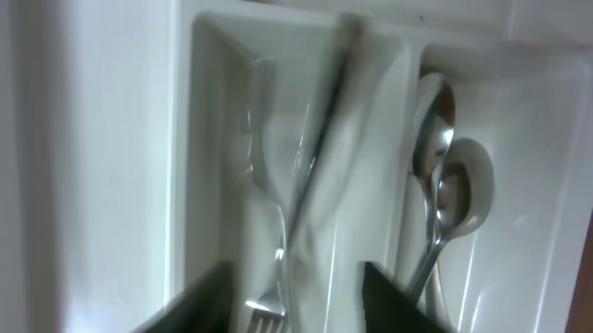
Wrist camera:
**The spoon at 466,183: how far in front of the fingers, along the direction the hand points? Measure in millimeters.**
around 107 mm

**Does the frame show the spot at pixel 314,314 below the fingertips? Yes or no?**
yes

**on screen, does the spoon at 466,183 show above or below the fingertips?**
above

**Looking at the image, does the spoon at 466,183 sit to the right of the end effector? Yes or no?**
yes

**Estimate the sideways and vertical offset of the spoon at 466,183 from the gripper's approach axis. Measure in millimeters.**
right: 115 mm and down: 23 mm

